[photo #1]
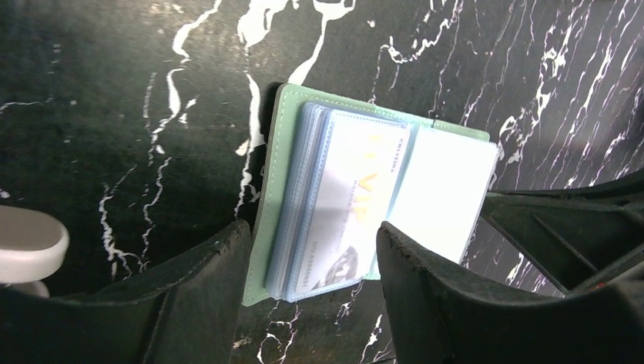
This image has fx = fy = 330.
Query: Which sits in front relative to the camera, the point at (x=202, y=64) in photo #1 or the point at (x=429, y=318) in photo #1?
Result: the point at (x=429, y=318) in photo #1
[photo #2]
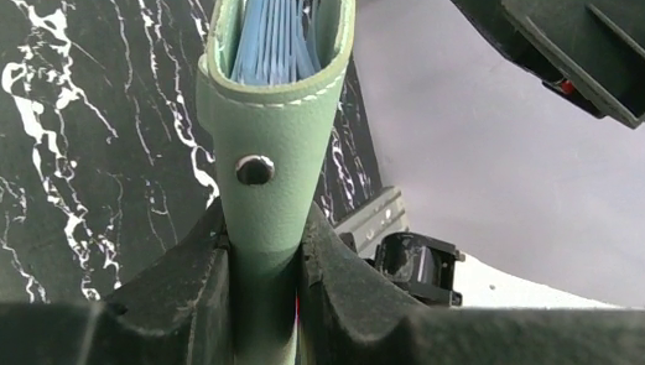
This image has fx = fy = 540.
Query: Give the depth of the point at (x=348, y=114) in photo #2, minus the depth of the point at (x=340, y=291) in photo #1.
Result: 52.9 centimetres
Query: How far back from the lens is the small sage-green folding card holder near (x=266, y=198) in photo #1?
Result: 14.7 centimetres
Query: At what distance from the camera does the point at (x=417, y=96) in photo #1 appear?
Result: 18.9 centimetres
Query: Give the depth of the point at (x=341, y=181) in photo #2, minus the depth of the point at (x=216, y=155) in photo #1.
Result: 56.2 centimetres
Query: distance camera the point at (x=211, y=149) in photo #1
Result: 13.0 centimetres
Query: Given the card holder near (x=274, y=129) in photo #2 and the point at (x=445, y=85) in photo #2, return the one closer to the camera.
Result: the card holder near (x=274, y=129) in photo #2
